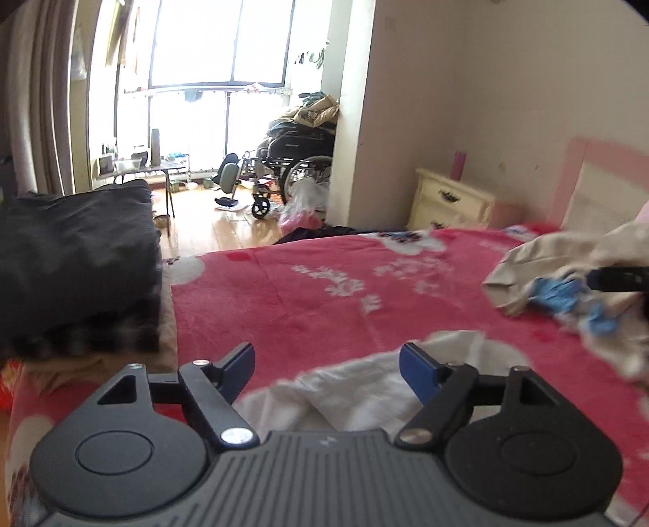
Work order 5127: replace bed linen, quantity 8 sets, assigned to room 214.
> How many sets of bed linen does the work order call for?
The work order calls for 8 sets of bed linen.
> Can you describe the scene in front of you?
Your black gripper is over a bed with a red and pink floral cover, with a crumpled white cloth in front of you, folded dark fabric on the left and beige and blue fabric on the right. Beyond the bed, a cream cabinet stands by the wall. A bright area with large windows holds a wheelchair piled with fabric and a small table.
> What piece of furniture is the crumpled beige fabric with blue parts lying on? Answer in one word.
Bed
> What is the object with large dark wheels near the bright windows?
A wheelchair
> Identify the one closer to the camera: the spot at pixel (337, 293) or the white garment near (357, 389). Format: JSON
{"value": "white garment near (357, 389)"}
